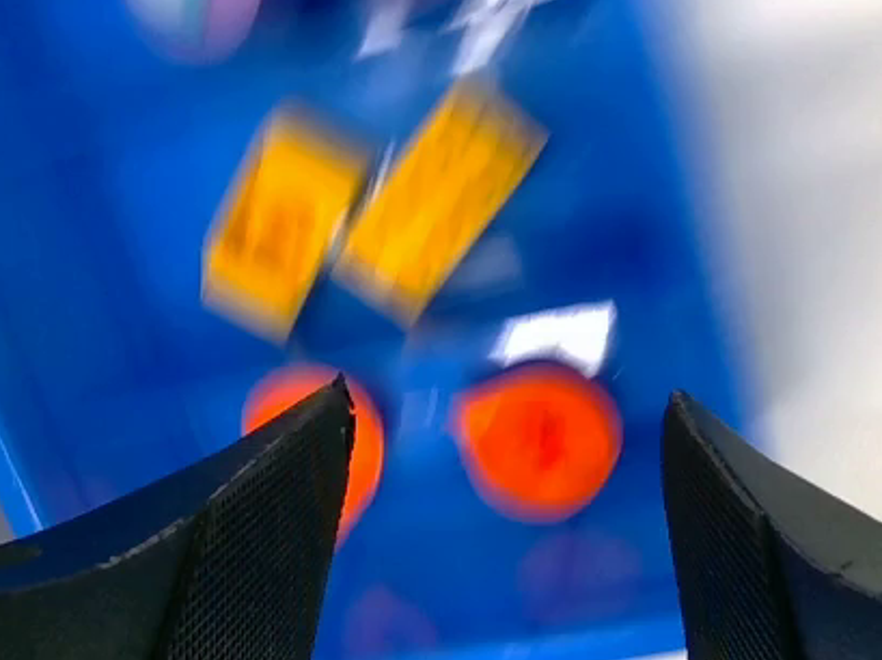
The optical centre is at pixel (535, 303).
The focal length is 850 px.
### What are the components, in centimetres, of the vector that starts at the fingertips and ends at the orange disc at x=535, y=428? Use camera axes x forward, y left, z up.
(13.8, -0.6, -2.5)

